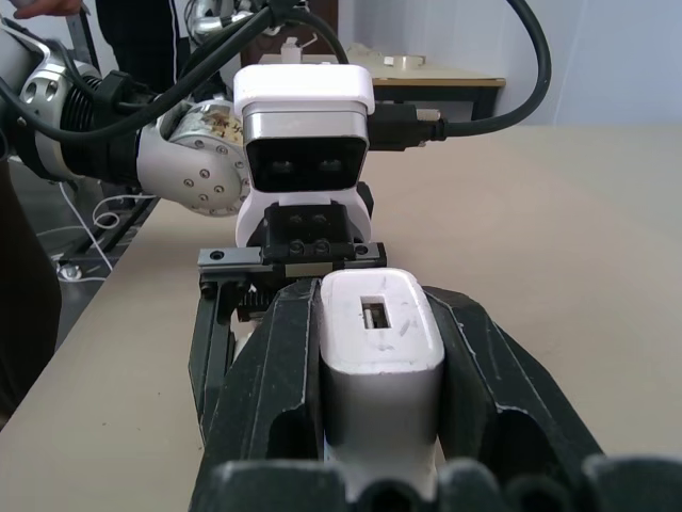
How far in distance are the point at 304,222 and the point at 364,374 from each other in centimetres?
11.6

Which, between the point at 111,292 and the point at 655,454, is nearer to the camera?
the point at 655,454

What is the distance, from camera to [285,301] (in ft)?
0.266

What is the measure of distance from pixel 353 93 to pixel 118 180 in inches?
7.17

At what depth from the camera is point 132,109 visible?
9.23 inches

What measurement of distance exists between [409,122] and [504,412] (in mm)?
129

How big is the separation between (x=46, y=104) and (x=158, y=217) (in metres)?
0.138

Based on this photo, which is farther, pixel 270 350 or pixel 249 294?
pixel 249 294

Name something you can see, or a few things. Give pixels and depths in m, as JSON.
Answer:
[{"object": "white charger", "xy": [382, 368], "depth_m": 0.068}]

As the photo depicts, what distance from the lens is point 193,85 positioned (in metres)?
0.158

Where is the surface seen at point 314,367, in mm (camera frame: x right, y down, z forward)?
(-3, 17, 64)

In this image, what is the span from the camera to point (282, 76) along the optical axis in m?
0.139

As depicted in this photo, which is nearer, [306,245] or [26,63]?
[306,245]

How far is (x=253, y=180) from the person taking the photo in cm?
16.7

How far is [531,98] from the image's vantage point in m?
0.187

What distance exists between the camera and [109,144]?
239 mm

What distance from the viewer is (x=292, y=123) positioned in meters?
0.139

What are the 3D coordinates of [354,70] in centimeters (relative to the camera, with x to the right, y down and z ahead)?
(0.7, -6.3, 14.4)
